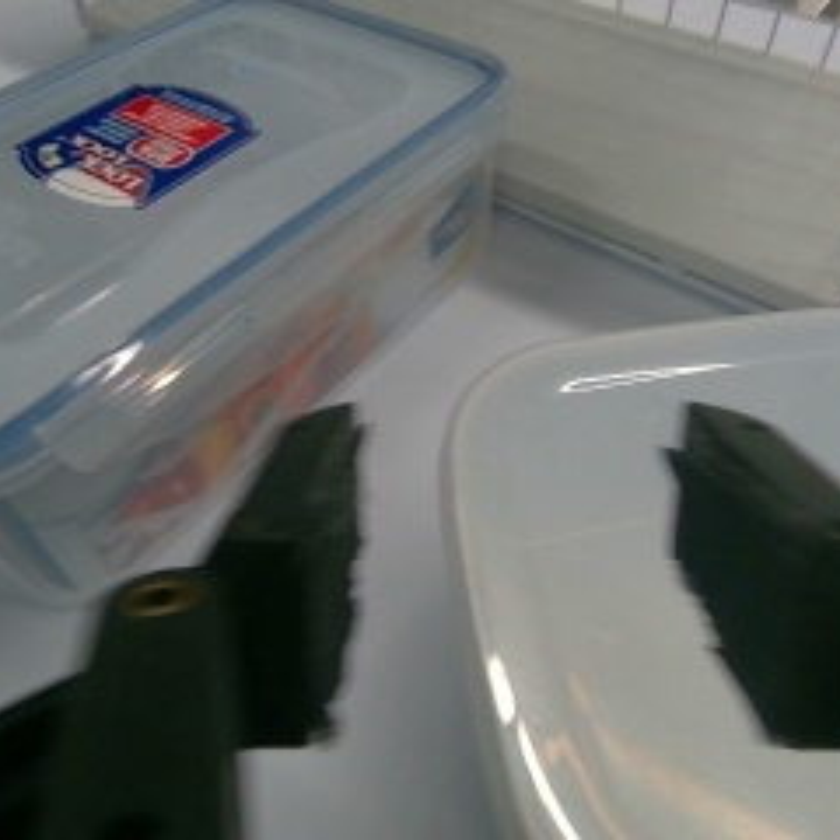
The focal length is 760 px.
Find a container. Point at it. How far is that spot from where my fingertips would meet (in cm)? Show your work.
Where the fingertips would meet: pixel (513, 463), depth: about 11.2 cm
Container: pixel (50, 299), depth: about 16.8 cm
Forward = object depth - fingertip depth = 16.8 - 11.2 = 5.6 cm
Right of the fingertips: about -9.8 cm
Down from the fingertips: about -3.3 cm
Distance = sqrt(forward^2 + right^2 + down^2) = sqrt(5.6^2 + (-9.8)^2 + (-3.3)^2) = 11.8 cm
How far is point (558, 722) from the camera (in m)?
0.173
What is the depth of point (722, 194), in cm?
27.6
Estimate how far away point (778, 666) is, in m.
0.075
